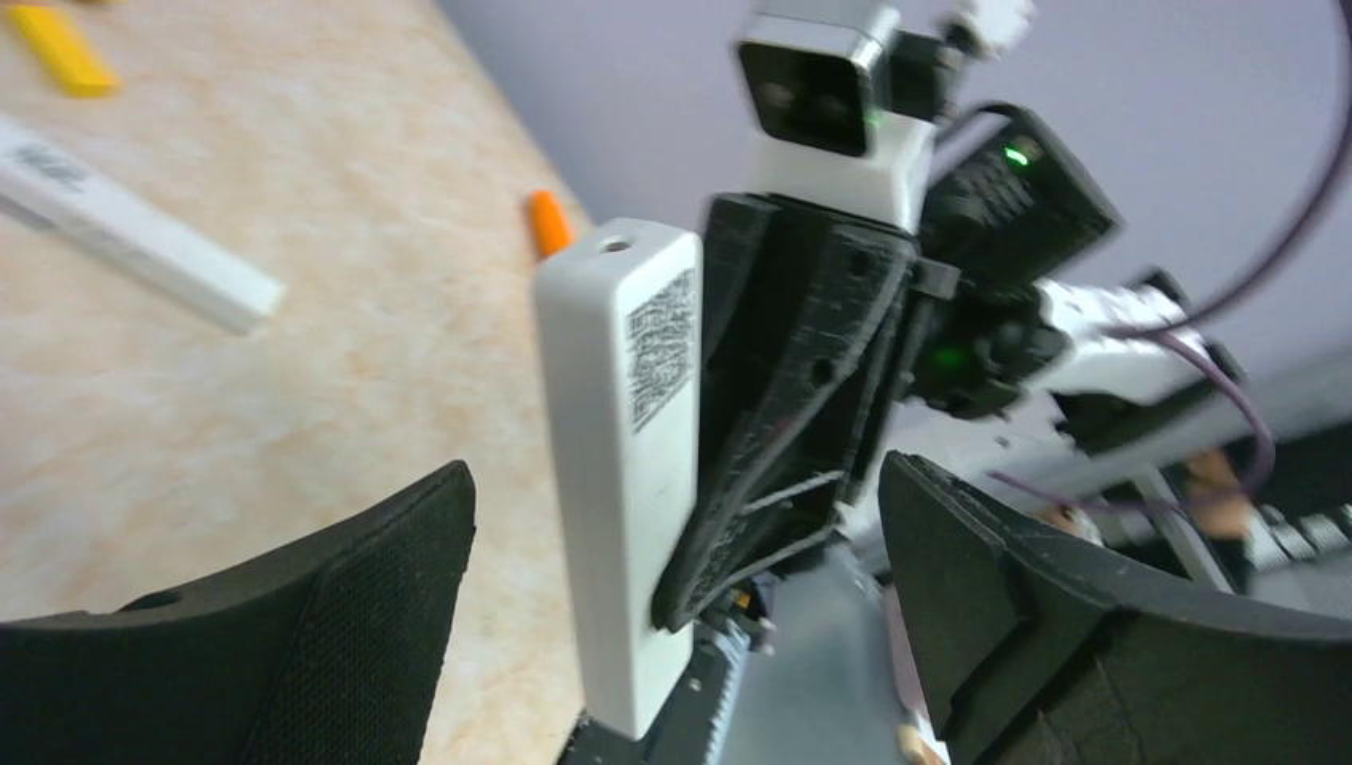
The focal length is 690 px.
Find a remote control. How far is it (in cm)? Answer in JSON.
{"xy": [614, 480], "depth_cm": 14.6}
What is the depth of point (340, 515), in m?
0.396
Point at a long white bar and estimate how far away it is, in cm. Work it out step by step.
Position in the image: (136, 239)
Opposite edges: (109, 259), (144, 201)
Span in pixels = √((144 - 109)² + (259 - 201)²) = 68 px
True span ≈ 3.4 cm
Depth = focal length × true span / span in pixels = 690 × 3.4 / 68 = 34.5 cm
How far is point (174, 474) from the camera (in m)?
0.336
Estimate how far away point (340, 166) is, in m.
0.527
